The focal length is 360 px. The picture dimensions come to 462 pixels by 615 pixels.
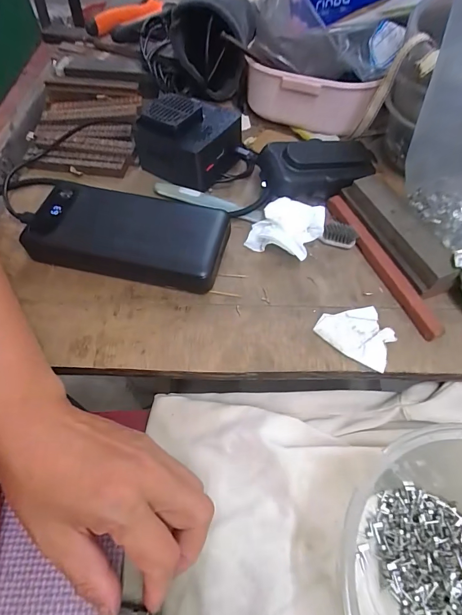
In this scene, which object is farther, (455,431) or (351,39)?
(351,39)

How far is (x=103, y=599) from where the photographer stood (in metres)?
0.18

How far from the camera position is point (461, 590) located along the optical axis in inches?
8.18

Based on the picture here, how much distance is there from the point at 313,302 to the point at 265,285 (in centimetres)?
4.0

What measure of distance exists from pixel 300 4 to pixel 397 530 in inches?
16.89

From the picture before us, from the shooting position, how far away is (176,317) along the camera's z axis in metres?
0.27

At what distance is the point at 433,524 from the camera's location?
0.22m

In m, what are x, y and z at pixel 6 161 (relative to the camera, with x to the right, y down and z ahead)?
(-0.286, -0.186, 0.456)

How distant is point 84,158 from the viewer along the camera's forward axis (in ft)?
1.15

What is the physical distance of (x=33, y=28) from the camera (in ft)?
1.59

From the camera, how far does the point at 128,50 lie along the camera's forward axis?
0.43 m

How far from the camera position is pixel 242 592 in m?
0.20

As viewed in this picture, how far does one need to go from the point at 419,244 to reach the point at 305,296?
0.09 meters

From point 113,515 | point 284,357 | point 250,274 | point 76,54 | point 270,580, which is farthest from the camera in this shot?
point 76,54

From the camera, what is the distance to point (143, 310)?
0.27 m

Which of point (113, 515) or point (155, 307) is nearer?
point (113, 515)

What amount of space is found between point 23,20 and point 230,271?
1.619ft

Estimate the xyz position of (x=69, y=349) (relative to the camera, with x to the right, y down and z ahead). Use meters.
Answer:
(-0.115, 0.030, 0.255)

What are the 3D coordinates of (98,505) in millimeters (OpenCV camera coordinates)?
(-63, 93, 169)

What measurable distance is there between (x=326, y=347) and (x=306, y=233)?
99 mm

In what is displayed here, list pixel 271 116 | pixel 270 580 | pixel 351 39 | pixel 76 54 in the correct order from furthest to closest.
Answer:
1. pixel 76 54
2. pixel 271 116
3. pixel 351 39
4. pixel 270 580

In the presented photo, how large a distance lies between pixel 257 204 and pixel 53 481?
250 mm
